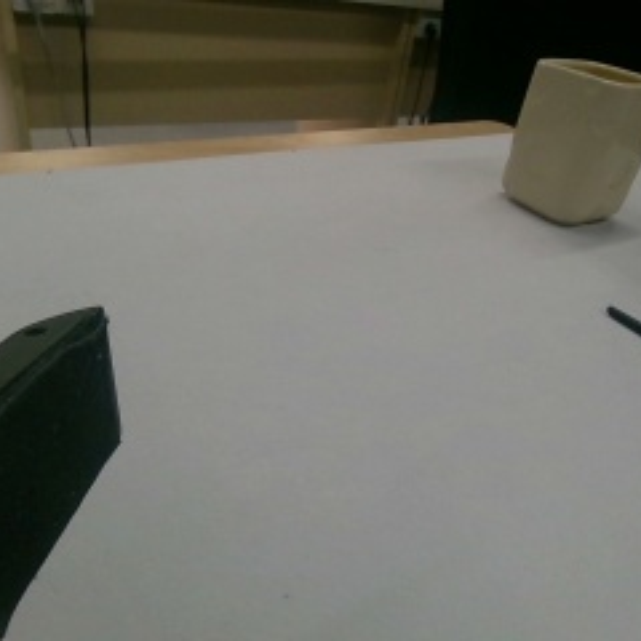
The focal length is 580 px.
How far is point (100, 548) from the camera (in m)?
0.18
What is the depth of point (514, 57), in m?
1.39
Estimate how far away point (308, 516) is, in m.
0.20
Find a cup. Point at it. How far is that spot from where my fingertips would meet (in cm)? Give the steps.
Where the fingertips would meet: at (393, 330), depth ≈ 11.2 cm
Cup: at (594, 102), depth ≈ 40.3 cm
Forward = object depth - fingertip depth = 40.3 - 11.2 = 29.1 cm
Right of the fingertips ≈ 16.6 cm
Down from the fingertips ≈ -15.4 cm
Total distance = √(forward² + right² + down²) = √(29.1² + 16.6² + (-15.4)²) = 36.9 cm
